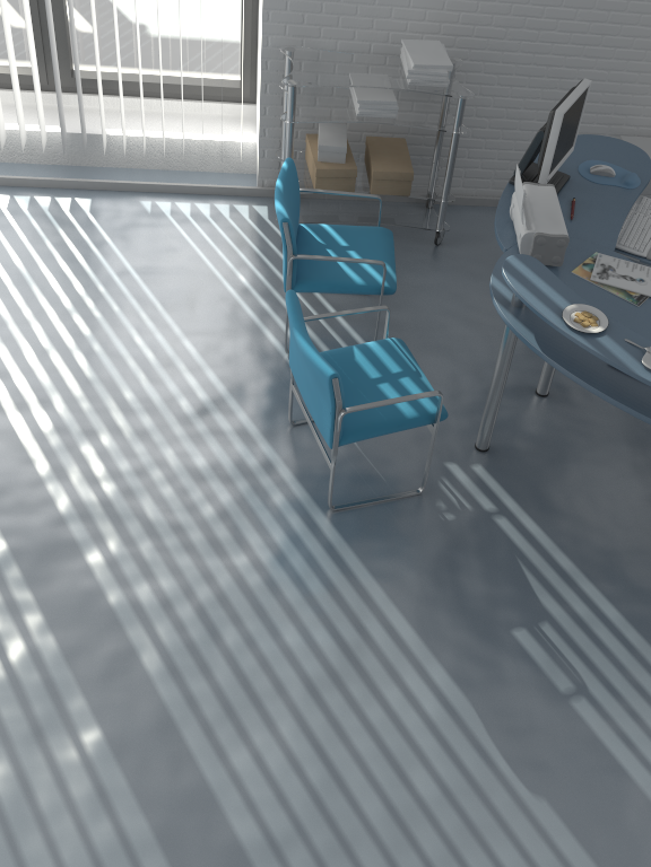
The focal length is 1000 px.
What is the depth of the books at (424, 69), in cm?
476.0
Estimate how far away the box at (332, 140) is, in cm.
495.9
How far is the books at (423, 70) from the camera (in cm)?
477.4
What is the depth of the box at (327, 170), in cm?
503.6
